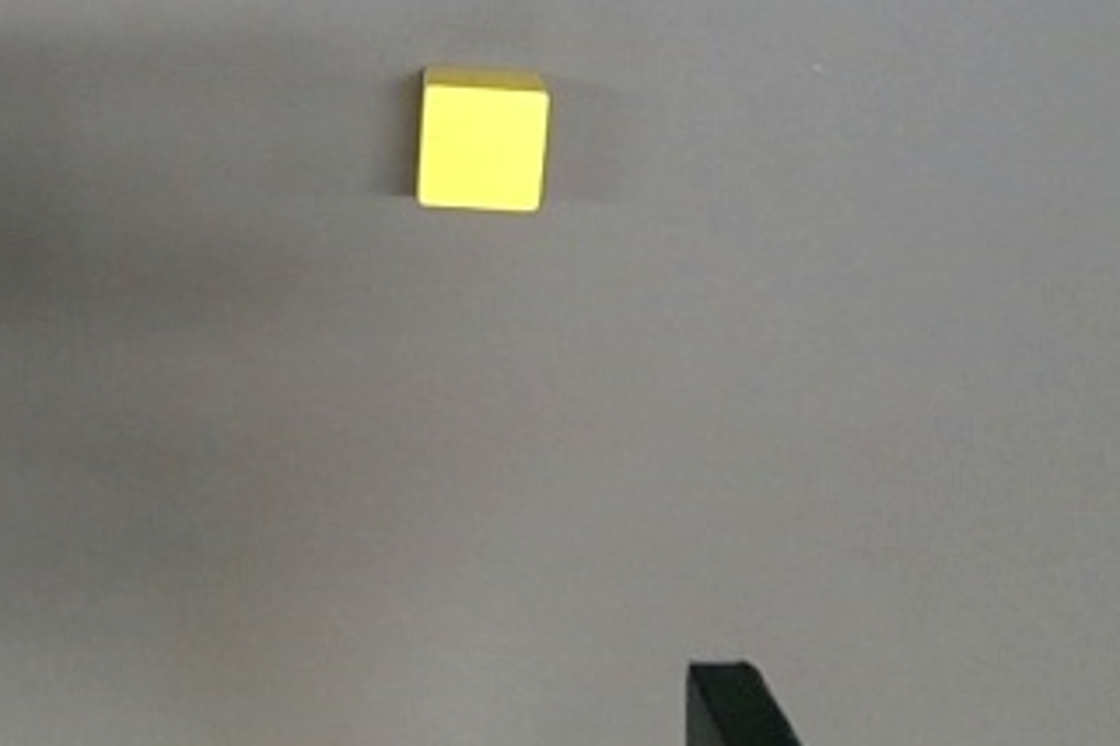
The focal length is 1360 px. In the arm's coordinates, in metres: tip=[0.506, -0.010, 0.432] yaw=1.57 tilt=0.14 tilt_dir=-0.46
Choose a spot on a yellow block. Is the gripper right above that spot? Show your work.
Yellow block: pixel (484, 138)
Spot straight below the gripper: (408, 92)
Gap right in the picture ≈ 0.032 m
Gap up in the picture ≈ -0.011 m
Picture right, in the arm's axes = (cos(yaw), sin(yaw)) = (cos(1.57), sin(1.57)) = (0.001, 1.000)
Picture up, in the arm's axes = (-sin(yaw), cos(yaw)) = (-1.000, 0.001)
Move = gap right × picture right + gap up × picture up = 0.032 × (0.001, 1.000) + (-0.011) × (-1.000, 0.001) = (0.011, 0.032) m
Target = tip + move = (0.506, -0.010) + (0.011, 0.032) = (0.517, 0.022) m
Distance to move = √(0.011² + 0.032²) = 0.034 m
Lined up (within 0.02 m)? 0.034 ≥ 0.02, so no
